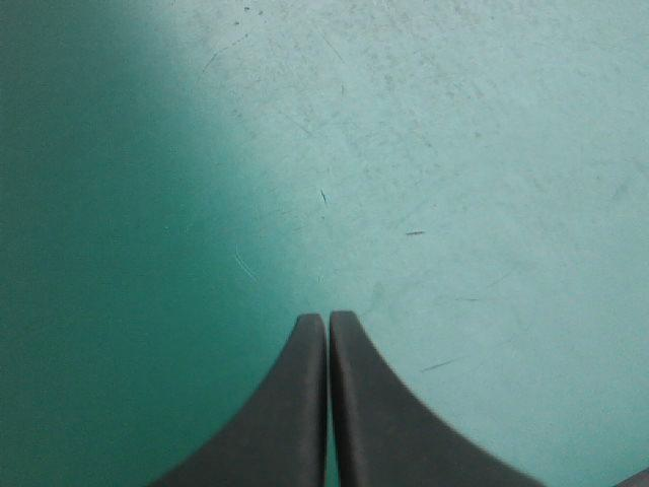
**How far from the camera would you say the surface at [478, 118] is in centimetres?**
27.0 cm.

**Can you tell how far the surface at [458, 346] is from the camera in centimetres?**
22.3 cm.

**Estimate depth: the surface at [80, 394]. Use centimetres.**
23.5 cm.

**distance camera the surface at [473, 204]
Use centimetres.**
25.0 cm.

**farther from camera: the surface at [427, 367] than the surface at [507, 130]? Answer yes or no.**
No.

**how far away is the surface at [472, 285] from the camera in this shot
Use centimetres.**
23.3 cm.

